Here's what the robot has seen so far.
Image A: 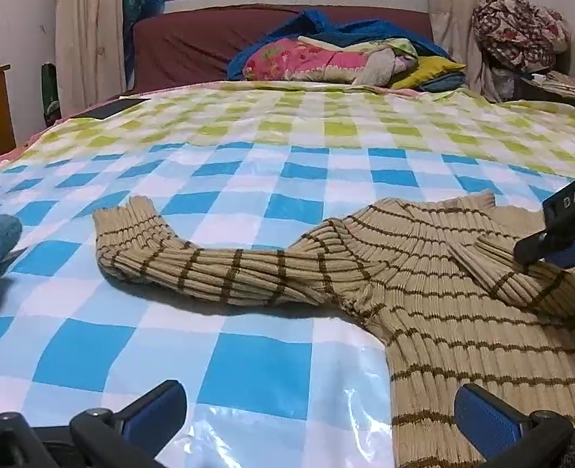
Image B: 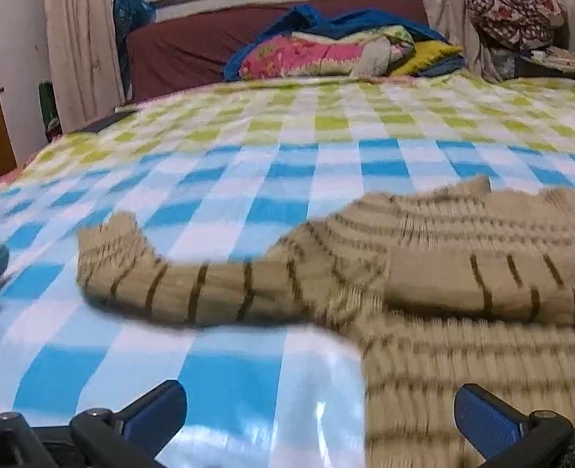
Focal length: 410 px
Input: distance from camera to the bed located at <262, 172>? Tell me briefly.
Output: About 49.2 centimeters.
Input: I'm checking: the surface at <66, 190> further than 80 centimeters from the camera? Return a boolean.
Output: False
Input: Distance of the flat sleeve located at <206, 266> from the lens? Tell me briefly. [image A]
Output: It's roughly 25.5 centimeters from the lens.
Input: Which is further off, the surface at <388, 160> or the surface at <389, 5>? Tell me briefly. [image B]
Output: Probably the surface at <389, 5>.
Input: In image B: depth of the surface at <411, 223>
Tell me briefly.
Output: 33.0 centimeters from the camera.
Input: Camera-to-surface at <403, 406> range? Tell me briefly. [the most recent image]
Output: 17.2 centimeters.
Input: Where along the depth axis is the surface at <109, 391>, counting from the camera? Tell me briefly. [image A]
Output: The surface at <109, 391> sits about 19.7 centimeters away.
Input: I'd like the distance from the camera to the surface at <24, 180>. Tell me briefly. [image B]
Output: 71.6 centimeters from the camera.
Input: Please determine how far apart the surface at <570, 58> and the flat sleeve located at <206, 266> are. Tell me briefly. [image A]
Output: The distance is about 226.9 centimeters.
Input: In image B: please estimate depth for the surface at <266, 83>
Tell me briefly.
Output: Around 119.0 centimeters.
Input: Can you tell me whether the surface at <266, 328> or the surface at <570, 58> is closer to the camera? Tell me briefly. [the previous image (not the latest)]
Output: The surface at <266, 328> is nearer.
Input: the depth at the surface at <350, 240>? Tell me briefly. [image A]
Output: It's 33.1 centimeters away.
